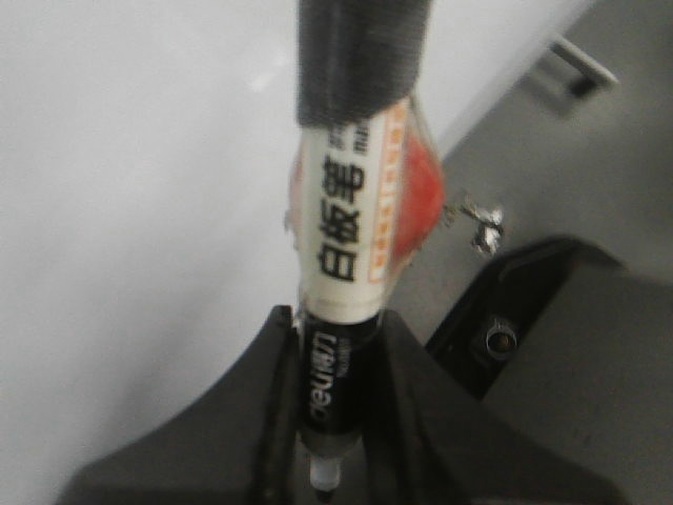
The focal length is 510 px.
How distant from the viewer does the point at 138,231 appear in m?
0.249

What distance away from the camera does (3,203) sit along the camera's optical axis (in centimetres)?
20.2

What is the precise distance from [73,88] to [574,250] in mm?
935

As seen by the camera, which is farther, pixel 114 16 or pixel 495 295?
pixel 495 295

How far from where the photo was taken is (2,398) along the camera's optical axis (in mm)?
238

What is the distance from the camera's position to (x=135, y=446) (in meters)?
0.066

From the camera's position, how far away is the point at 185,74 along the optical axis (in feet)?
0.748

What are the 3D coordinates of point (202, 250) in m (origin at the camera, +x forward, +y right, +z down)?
(0.283, -0.074, 0.012)

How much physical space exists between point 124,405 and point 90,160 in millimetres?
150

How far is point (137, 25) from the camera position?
20.5 cm

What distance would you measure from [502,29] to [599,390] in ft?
1.586

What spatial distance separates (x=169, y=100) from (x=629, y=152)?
1.187m

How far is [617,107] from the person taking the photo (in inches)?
46.46

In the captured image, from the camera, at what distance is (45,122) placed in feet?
0.654

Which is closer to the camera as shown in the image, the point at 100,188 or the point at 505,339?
the point at 100,188

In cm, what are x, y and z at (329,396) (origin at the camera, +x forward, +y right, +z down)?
(10.4, -0.2, 3.4)

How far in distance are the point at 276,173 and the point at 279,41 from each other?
72 millimetres

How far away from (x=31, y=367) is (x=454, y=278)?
945 millimetres

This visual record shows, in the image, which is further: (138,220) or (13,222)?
(138,220)

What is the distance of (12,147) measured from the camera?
0.642 feet

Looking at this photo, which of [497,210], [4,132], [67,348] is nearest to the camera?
[4,132]

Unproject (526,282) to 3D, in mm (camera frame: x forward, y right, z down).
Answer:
(955, 348, 98)

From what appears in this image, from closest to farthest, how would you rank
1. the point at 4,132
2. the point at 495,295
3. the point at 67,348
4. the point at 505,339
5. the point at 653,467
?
the point at 4,132 < the point at 67,348 < the point at 653,467 < the point at 505,339 < the point at 495,295
